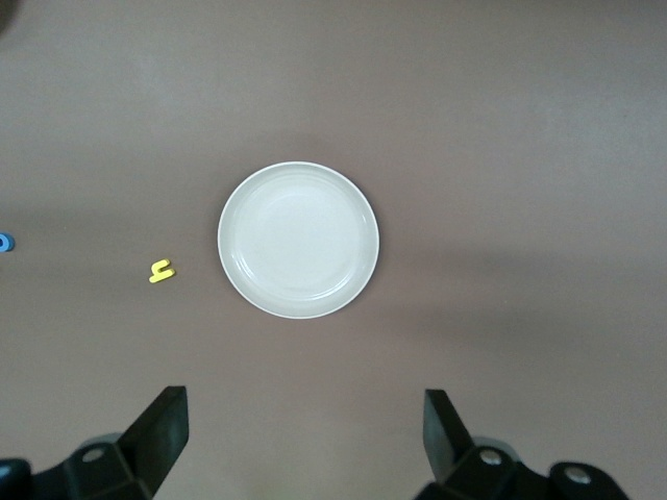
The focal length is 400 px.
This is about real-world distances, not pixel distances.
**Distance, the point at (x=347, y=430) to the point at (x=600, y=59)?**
579 mm

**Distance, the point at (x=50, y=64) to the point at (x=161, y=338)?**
368 mm

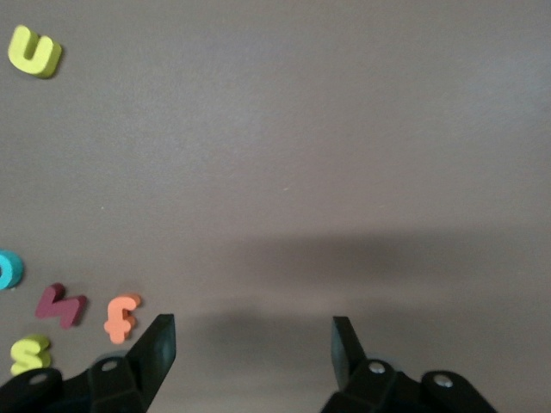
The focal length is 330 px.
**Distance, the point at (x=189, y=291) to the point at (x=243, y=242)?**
47 mm

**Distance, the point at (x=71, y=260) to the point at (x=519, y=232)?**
285 mm

